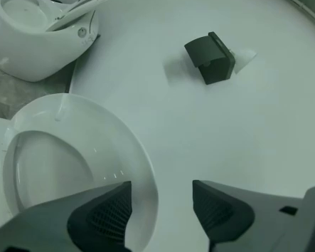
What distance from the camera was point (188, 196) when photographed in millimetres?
341

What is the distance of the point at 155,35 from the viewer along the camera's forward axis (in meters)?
0.56

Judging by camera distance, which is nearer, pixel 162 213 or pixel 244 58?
pixel 244 58

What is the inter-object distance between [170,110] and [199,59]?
218 mm

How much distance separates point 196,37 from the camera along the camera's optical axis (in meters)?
0.46

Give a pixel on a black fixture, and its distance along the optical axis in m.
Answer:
(211, 58), 0.302 m

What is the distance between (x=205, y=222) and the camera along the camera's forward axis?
0.06 meters

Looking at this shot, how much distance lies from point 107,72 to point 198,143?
2.215 feet

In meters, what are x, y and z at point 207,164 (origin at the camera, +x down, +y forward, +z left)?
(0.135, 0.344, -0.177)

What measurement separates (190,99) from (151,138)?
225 millimetres

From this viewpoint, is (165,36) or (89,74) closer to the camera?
(165,36)

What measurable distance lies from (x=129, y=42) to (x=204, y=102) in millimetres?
649

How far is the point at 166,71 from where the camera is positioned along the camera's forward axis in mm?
474

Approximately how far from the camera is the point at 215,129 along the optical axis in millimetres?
357

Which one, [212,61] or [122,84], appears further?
[122,84]

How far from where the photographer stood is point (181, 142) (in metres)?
0.39

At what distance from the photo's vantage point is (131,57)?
0.58m

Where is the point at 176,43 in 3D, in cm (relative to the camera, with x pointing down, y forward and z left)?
(-44.0, 49.0, -9.8)
